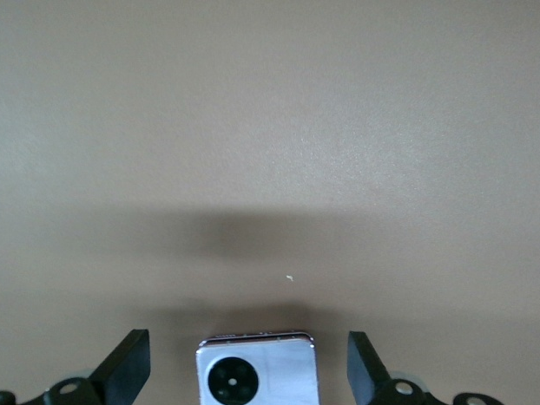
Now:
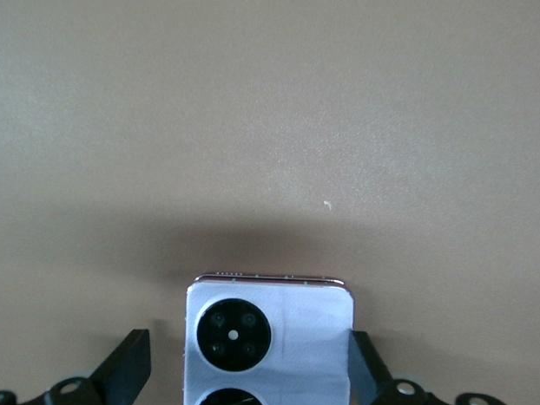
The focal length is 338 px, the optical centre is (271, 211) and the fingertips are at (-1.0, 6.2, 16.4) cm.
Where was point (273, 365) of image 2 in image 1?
[263, 399]
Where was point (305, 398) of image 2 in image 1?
out of view
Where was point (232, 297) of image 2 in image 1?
[228, 356]
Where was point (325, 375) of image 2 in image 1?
[300, 402]
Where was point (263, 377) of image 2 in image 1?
out of view
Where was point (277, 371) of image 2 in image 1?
[266, 403]
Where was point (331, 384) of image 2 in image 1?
out of view
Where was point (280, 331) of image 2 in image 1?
[265, 375]
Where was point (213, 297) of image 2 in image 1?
[215, 357]
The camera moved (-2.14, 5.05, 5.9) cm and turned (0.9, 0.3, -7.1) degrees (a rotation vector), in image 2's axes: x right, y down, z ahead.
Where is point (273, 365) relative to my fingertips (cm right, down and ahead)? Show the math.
In image 1: (263, 399)
Lens distortion: small
Without the rotation = (263, 399) rotated by (-0.9, -0.3, 7.1) degrees = (237, 403)
Shift in y = 403 - 365 = 38 px
Pixels from centre = 403 - 211 = 192 px
Depth = (focal length * move down - pixels from centre * move ahead) / shift = (338 * 5.05 - 192 * 5.9) / 38 = (1706.9 - 1132.8) / 38 = 574.1 / 38 = 15.1 cm
Right of the camera = (x - centre x) * depth / focal length = (273 - 271) * 15.1 / 338 = 0.1 cm
Down from the camera = (y - centre y) * depth / focal length = (365 - 211) * 15.1 / 338 = 6.9 cm
Offset = (right, down, depth) - fingertips = (0.1, 6.9, 15.1) - (-1.0, 6.2, 16.4) = (1.1, 0.7, -1.3) cm
Between the fingers? yes
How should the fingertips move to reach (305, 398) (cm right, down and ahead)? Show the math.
In image 1: out of view, so can't triangulate
Depth ≈ 14.6 cm
Right of the camera = (x - centre x) * depth / focal length = (305 - 271) * 14.6 / 338 = 1.5 cm
Down from the camera = (y - centre y) * depth / focal length = (398 - 211) * 14.6 / 338 = 8.1 cm
Offset = (right, down, depth) - fingertips = (1.5, 8.1, 14.6) - (-1.0, 6.2, 16.4) = (2.5, 1.9, -1.8) cm
Between the fingers? no
